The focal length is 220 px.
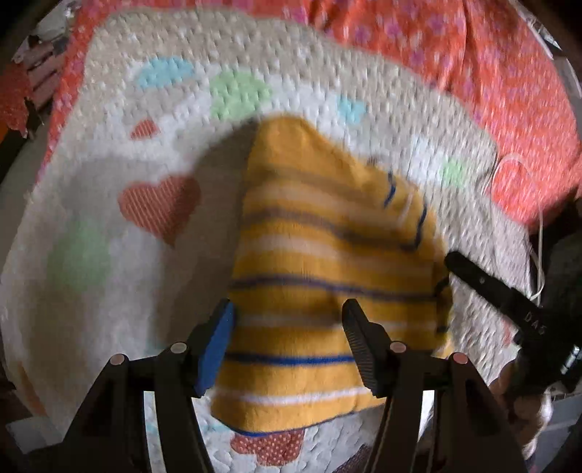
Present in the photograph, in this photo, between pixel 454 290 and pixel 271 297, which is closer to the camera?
pixel 271 297

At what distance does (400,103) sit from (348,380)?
1.217 feet

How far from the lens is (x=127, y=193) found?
0.614 ft

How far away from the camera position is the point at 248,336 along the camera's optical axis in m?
0.110

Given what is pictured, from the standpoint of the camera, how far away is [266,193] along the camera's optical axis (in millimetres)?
152

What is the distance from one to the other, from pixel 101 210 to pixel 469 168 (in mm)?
611

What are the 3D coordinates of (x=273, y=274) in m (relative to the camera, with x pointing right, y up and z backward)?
(-0.009, -0.017, -0.124)

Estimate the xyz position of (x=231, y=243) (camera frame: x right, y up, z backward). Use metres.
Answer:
(-0.053, 0.000, -0.203)

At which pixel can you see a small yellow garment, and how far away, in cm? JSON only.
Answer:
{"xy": [320, 277], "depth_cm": 13.0}

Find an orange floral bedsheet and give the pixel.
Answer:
(473, 55)

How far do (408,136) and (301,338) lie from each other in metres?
0.360

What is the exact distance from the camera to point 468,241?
319mm

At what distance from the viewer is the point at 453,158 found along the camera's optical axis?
325mm

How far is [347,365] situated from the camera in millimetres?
114

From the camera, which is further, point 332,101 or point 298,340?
point 332,101

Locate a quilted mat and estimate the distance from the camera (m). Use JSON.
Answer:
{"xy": [109, 226], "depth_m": 0.166}

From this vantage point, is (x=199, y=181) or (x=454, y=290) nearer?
(x=199, y=181)

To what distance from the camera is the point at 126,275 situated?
152 millimetres

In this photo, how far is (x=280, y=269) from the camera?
0.125 m

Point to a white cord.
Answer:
(541, 221)

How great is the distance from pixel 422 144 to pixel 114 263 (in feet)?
1.512
